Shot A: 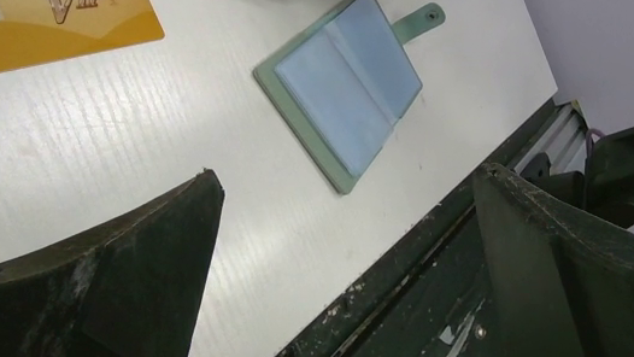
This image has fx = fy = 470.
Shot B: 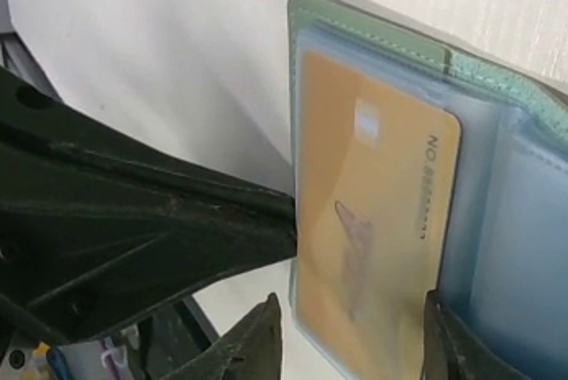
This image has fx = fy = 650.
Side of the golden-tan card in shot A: left.
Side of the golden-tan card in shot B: right.
